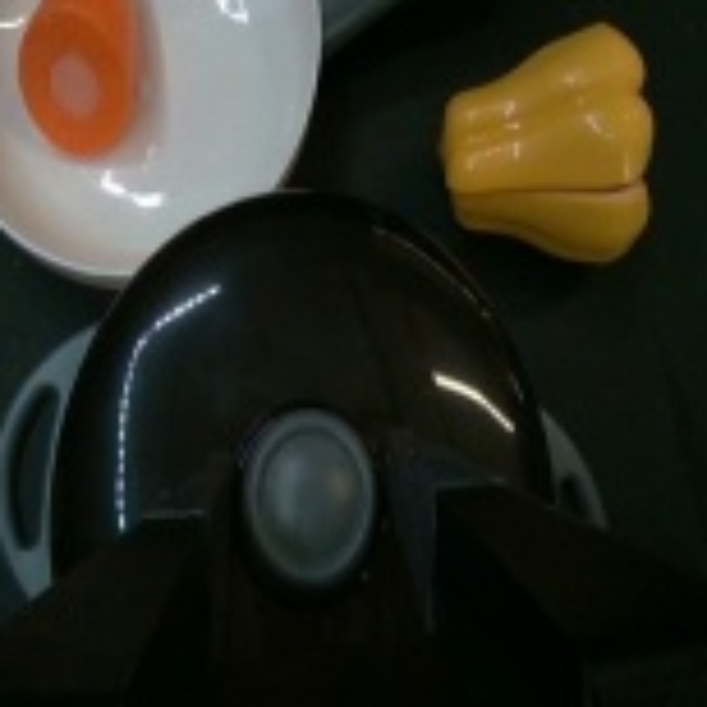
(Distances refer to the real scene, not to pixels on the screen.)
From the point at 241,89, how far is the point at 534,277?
0.107 metres

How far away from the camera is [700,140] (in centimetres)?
26.0

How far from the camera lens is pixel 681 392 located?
0.246 m

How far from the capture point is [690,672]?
0.075 meters

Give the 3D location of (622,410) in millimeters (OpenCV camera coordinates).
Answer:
(87, 14, 242)

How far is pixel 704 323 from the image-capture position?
0.250 meters

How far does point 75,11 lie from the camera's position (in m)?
0.204

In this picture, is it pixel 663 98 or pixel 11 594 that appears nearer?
pixel 11 594

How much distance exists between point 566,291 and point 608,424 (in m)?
0.035

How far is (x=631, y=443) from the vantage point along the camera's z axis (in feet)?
0.790

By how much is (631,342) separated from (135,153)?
0.168 meters

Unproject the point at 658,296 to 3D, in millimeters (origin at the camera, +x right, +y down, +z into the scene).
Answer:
(102, -14, 249)

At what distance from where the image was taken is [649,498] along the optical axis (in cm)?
23.9

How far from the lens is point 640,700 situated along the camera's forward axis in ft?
0.241

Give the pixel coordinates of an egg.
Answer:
[84, 61]

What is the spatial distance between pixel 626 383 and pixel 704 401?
27 mm
